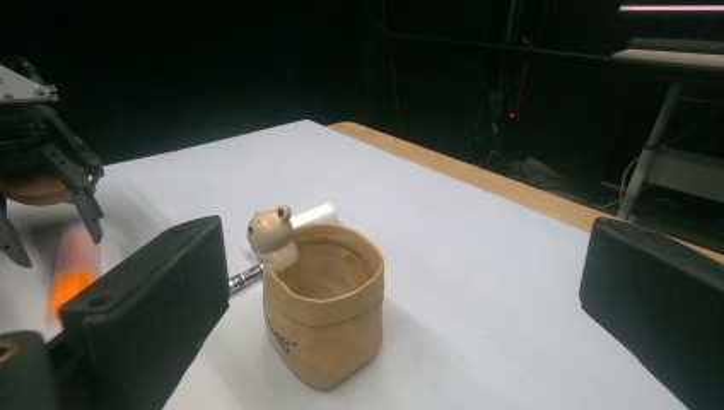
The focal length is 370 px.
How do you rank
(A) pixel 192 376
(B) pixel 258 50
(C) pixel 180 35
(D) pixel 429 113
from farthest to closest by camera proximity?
(D) pixel 429 113 > (B) pixel 258 50 > (C) pixel 180 35 > (A) pixel 192 376

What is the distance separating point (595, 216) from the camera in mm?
447

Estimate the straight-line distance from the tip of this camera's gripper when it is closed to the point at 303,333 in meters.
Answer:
0.12

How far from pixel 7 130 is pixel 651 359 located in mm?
407

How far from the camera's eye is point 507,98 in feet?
6.55

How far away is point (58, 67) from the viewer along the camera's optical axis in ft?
2.72

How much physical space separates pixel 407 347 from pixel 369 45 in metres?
1.38

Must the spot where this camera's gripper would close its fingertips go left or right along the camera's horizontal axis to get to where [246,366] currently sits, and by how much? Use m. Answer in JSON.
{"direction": "left", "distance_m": 0.086}

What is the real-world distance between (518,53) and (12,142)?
1148mm

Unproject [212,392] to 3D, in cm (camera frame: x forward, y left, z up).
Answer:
(22.9, 9.3, -11.6)

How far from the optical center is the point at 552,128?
5.993 feet

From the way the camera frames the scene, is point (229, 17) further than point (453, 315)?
Yes

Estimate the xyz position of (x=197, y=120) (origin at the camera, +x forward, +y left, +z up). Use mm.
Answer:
(1102, 493, 252)

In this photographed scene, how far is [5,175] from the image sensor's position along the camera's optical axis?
31.0cm

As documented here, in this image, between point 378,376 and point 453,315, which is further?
point 453,315

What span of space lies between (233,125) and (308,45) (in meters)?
0.39

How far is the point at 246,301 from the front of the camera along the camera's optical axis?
298 millimetres

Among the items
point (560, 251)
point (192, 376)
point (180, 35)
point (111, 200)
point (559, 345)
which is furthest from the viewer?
point (180, 35)

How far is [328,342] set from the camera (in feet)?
0.68

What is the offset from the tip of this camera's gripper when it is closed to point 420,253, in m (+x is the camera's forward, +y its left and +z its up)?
(0.244, -0.047, -0.040)

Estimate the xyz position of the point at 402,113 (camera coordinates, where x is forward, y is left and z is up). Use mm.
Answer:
(1571, -167, 386)

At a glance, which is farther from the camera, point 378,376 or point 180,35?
point 180,35

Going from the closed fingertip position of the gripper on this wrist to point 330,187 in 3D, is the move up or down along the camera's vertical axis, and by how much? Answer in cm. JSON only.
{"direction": "up", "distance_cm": 2.9}

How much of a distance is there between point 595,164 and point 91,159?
182.4 cm

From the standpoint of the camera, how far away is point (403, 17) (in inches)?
54.48

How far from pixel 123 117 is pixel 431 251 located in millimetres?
951

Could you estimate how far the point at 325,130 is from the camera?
670 millimetres
